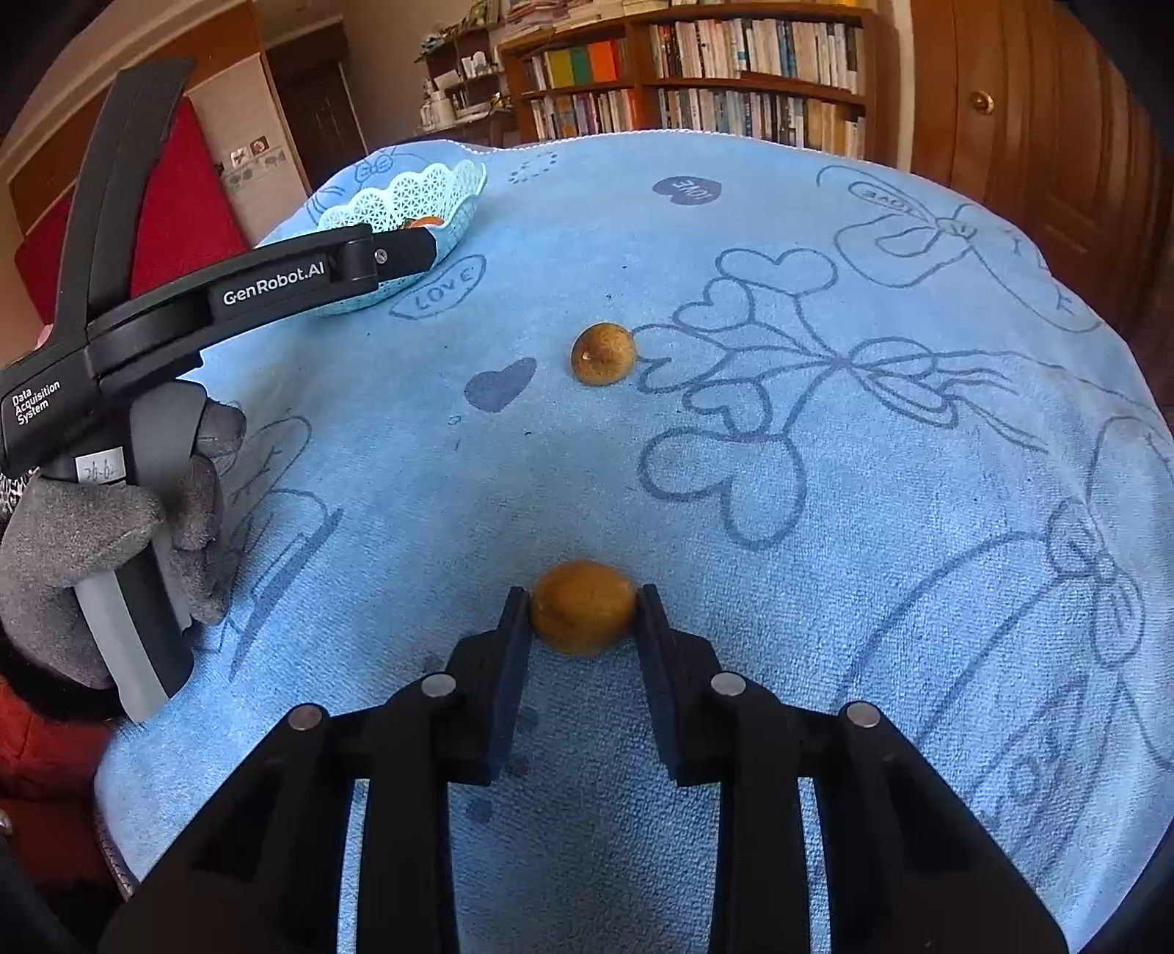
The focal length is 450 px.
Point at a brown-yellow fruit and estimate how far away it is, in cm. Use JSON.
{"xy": [580, 604], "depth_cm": 11.1}
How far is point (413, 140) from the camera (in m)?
2.024
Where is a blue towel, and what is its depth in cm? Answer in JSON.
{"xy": [882, 465], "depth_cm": 14.4}
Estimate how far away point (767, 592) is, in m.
0.126
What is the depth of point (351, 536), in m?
0.164
